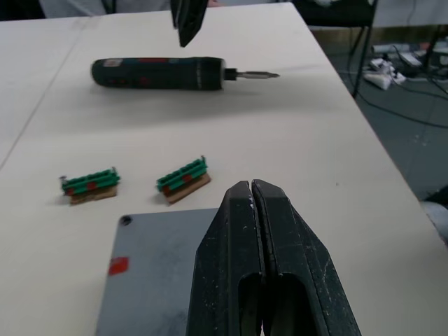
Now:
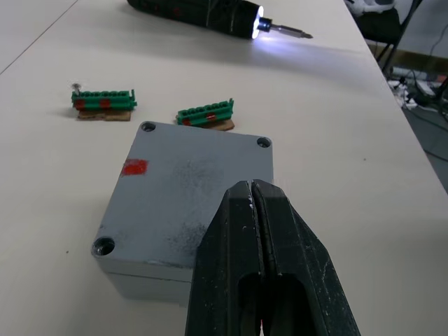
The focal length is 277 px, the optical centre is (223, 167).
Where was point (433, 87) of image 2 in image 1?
[418, 56]
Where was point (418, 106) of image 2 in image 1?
[407, 78]
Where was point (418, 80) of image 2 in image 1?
[402, 53]
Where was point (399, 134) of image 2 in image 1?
[366, 149]
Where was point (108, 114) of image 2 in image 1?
[96, 194]
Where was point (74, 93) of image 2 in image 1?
[63, 183]
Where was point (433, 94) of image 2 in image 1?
[420, 63]
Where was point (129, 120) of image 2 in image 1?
[115, 194]
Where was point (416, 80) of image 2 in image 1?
[400, 53]
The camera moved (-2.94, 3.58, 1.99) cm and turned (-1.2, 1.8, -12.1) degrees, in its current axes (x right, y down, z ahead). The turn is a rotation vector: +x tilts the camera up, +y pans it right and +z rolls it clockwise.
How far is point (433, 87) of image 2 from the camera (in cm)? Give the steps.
Match in image 1: (418, 56)
Lens distortion: small
Without the rotation = (418, 56) rotated by (1.2, -1.8, 12.1) degrees = (426, 94)
Disparity in x = 426 - 433 = -7 px, too small to triangulate
Estimated depth ≈ 158.7 cm
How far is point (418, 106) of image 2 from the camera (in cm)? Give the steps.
Match in image 1: (407, 78)
Lens distortion: small
Without the rotation = (407, 78) rotated by (1.2, -1.8, 12.1) degrees = (411, 113)
Disparity in x = 411 - 418 = -7 px, too small to triangulate
Estimated depth ≈ 149.9 cm
